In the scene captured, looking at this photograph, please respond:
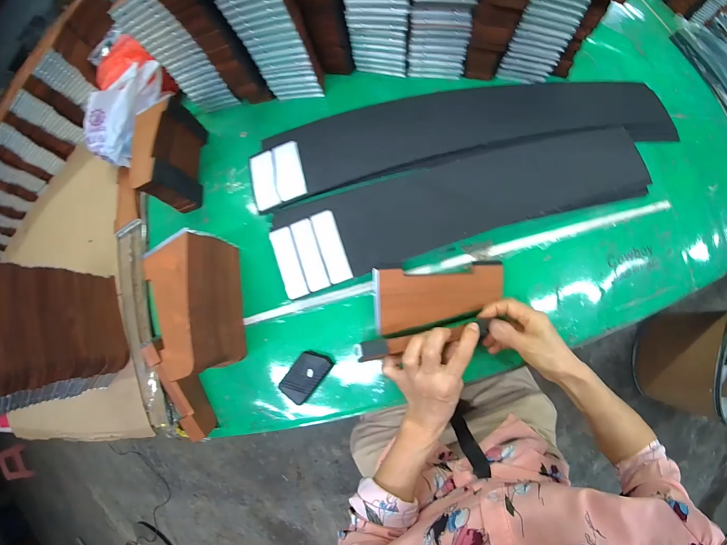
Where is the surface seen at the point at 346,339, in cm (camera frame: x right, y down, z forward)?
(-2.2, 8.3, 39.3)

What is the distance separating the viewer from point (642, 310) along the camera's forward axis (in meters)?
0.331

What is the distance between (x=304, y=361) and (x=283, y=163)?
0.264 metres

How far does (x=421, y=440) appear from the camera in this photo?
0.326 m

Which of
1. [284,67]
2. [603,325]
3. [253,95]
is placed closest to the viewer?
[603,325]

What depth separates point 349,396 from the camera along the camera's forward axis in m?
0.380

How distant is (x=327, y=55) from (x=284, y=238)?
0.946ft

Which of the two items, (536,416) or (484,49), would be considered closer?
(484,49)

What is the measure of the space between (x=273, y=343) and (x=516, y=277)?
327 millimetres

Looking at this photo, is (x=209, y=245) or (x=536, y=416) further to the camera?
(x=536, y=416)

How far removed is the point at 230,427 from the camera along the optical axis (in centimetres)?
40.2

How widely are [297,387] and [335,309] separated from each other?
110 millimetres

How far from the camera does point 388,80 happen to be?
43.7 cm

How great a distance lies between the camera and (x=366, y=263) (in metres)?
0.382

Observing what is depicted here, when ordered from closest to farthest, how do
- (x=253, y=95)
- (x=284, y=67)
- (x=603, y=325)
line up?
(x=603, y=325), (x=284, y=67), (x=253, y=95)

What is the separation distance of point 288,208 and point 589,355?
1.278 metres

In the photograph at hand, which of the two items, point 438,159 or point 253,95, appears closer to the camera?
point 438,159

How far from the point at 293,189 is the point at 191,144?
22.2cm

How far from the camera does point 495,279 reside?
35.4 cm

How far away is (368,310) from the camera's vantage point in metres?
0.397

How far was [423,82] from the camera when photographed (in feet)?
1.394

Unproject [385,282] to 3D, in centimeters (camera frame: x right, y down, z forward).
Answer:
(2.5, 1.2, 36.4)

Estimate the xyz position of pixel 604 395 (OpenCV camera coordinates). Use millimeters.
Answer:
(261, 136, 257)
